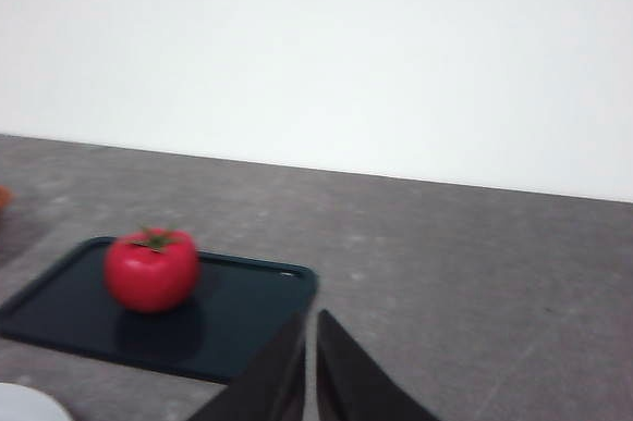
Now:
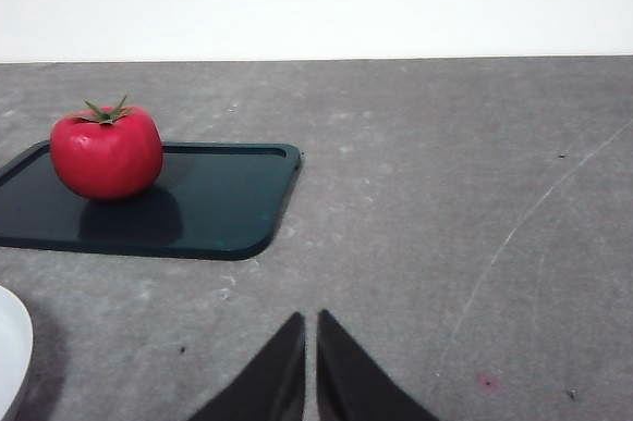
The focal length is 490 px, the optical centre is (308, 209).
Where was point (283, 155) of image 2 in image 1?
[301, 277]
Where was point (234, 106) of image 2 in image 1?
[262, 215]
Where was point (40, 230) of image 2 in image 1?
[86, 336]
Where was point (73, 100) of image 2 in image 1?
[120, 192]
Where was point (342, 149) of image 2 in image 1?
[354, 276]
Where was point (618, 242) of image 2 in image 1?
[587, 410]
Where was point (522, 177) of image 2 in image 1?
[511, 329]
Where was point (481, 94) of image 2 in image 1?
[483, 229]
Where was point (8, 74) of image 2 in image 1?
[61, 155]
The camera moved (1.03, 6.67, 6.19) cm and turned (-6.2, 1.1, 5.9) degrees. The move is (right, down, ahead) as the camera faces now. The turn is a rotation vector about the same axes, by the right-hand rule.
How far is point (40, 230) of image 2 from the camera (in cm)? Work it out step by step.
In image 1: (86, 336)
Lens distortion: small
Corrected for the turn = (86, 336) rotated by (6.2, -1.1, -5.9) degrees = (91, 304)
Parallax in y = 304 - 230 = 74 px
Pixels from centre = 304 - 209 = 95 px
Depth = (focal length * move down - pixels from centre * move ahead) / parallax = (490 * 6.67 - 95 * 6.19) / 74 = (3268.3 - 588.05) / 74 = 2680.25 / 74 = 36.2 cm
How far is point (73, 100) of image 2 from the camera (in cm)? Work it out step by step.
In image 1: (120, 192)
Lens distortion: small
Corrected for the turn = (120, 192) rotated by (6.2, -1.1, -5.9) degrees = (104, 159)
Parallax in y = 159 - 100 = 59 px
Pixels from centre = 159 - 209 = -50 px
Depth = (focal length * move down - pixels from centre * move ahead) / parallax = (490 * 6.67 - (-50) * 6.19) / 59 = (3268.3 - (-309.5)) / 59 = 3577.8 / 59 = 60.6 cm
